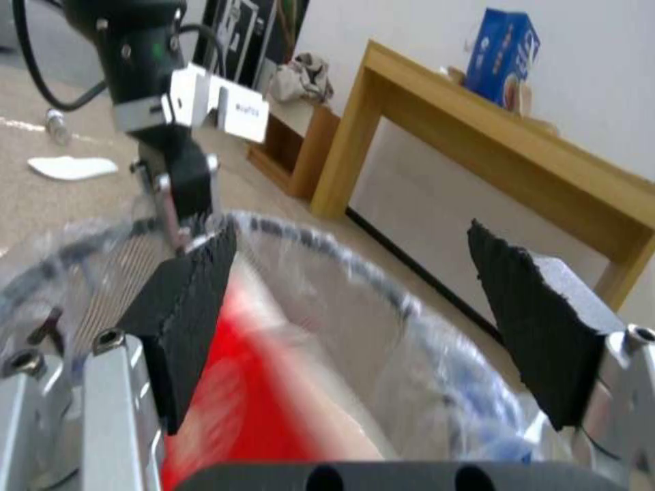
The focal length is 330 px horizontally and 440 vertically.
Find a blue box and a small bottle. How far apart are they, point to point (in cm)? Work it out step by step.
Blue box: at (503, 55), depth ≈ 117.3 cm
Small bottle: at (55, 123), depth ≈ 104.1 cm
Difference in the image plane ≈ 149.8 cm
Depth difference = 117.3 − 104.1 = 13.2 cm
Total distance = √(difference in the image plane² + depth difference²) = √(149.8² + 13.2²) = 150.4 cm
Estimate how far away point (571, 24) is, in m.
1.291
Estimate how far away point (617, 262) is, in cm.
119.0
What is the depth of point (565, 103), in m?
1.318
